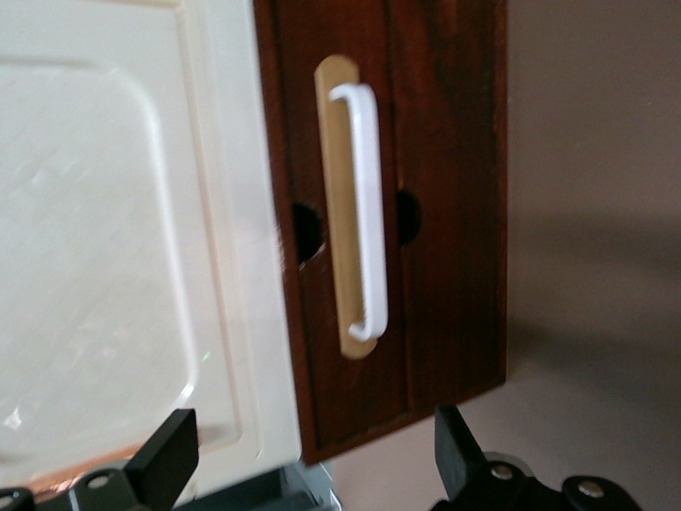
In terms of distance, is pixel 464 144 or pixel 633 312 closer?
pixel 633 312

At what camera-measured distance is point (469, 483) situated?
0.330 feet

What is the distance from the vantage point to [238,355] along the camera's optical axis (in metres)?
0.267

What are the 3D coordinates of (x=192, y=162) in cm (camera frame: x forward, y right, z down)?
(23.5, -8.6, -5.6)

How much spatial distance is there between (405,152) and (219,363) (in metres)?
0.190

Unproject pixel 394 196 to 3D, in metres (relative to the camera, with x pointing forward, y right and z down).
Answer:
(0.294, 0.036, -0.046)

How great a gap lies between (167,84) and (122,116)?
0.029m

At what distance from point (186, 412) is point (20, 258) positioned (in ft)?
0.474

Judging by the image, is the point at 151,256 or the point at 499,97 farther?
the point at 499,97

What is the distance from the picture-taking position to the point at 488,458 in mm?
111

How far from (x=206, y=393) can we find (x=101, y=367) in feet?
0.206

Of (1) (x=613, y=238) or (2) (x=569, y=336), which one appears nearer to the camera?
(1) (x=613, y=238)

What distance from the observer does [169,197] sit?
23.4cm

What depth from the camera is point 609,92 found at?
0.843 ft

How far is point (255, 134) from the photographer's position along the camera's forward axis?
246 mm

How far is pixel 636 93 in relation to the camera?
244 mm

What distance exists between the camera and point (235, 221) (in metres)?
0.251

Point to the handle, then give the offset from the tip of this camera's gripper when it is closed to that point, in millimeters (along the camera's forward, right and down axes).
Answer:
(362, 213), offset (89, 24, -82)
